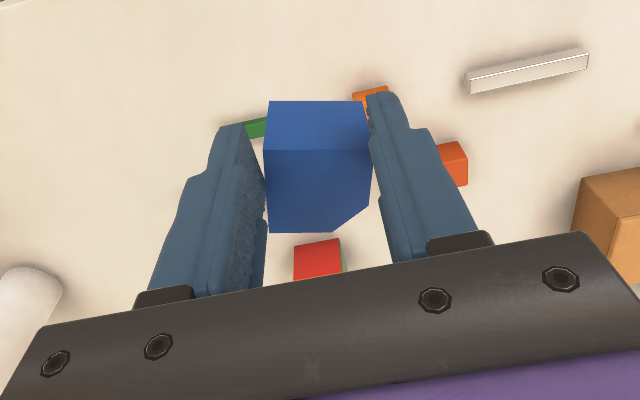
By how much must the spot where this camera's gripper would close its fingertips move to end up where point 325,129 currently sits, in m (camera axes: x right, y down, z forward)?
(0.005, -0.006, 0.007)

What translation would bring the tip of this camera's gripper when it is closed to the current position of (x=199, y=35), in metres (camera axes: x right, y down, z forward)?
(-0.086, -0.100, 0.155)

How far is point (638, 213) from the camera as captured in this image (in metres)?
0.351

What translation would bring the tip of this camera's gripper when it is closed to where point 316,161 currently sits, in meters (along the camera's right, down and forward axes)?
(0.002, 0.007, -0.001)

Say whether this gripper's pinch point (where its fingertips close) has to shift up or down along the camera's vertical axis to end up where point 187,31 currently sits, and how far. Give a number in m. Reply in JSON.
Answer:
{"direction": "up", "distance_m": 0.102}

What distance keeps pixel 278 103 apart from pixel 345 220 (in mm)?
57

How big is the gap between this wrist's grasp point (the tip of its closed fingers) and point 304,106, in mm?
29

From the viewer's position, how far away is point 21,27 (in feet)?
0.982

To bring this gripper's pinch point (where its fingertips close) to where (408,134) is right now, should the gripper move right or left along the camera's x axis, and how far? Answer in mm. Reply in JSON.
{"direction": "right", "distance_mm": 27}

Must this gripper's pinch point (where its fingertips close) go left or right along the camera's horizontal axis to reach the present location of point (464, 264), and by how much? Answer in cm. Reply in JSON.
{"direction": "right", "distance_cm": 2.5}

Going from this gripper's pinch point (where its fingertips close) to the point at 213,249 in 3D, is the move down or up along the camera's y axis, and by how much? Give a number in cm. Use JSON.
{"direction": "down", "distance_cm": 3.3}

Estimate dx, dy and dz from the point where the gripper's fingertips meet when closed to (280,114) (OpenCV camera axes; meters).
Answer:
(-0.013, -0.014, 0.016)

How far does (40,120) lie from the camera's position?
345 millimetres

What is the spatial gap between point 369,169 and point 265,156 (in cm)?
3.8

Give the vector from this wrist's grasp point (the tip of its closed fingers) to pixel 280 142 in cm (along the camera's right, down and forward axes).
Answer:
(-1.2, 0.0, -0.1)

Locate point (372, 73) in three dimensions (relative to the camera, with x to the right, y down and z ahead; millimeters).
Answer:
(42, -100, 329)

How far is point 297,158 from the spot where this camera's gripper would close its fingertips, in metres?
0.008

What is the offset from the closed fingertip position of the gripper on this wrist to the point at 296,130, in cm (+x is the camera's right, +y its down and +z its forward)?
(-0.6, -0.5, 0.6)

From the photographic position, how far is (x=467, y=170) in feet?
1.162

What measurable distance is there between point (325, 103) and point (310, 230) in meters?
0.054
